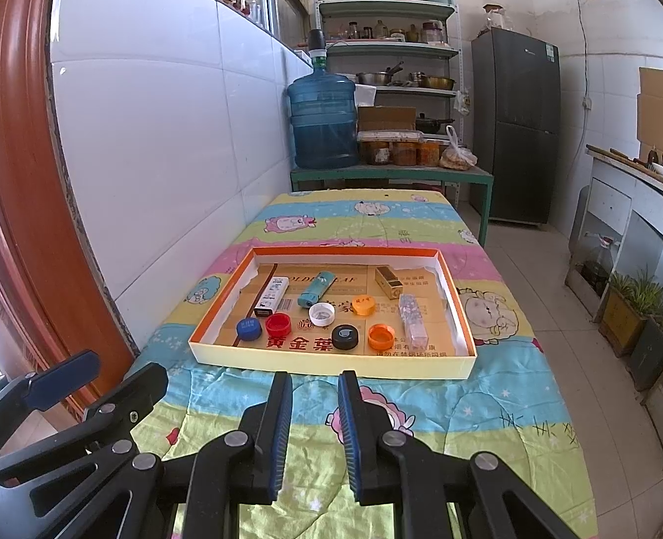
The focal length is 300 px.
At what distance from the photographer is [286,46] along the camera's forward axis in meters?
1.05

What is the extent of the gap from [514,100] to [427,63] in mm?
793

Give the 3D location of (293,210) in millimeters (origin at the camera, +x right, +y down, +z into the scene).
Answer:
(-95, -153, 764)

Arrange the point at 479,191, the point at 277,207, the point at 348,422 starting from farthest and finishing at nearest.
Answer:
the point at 479,191, the point at 277,207, the point at 348,422

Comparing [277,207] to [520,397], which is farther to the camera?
[277,207]

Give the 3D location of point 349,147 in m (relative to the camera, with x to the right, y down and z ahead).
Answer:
(0.077, -0.495, 1.164)

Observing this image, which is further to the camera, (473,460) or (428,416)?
(428,416)

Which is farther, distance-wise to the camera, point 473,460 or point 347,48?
point 347,48

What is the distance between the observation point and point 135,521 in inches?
1.46

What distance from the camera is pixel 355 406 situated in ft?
0.30

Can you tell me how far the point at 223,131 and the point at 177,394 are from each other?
540 millimetres

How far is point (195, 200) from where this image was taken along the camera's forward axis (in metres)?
0.49

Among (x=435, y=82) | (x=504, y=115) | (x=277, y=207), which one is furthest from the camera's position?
(x=435, y=82)

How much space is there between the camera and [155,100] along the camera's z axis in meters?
0.35

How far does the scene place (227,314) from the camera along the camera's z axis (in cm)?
38.7

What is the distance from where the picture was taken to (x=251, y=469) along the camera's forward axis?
2.56 inches

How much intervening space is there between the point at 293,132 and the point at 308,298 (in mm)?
982

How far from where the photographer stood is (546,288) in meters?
1.31

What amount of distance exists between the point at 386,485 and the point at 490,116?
2283mm

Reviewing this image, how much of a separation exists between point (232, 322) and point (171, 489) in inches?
13.06

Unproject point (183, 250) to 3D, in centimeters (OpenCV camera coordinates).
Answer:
(-24.2, -3.6, 45.9)

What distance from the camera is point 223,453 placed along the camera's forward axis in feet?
0.22

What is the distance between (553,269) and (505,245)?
1.193ft
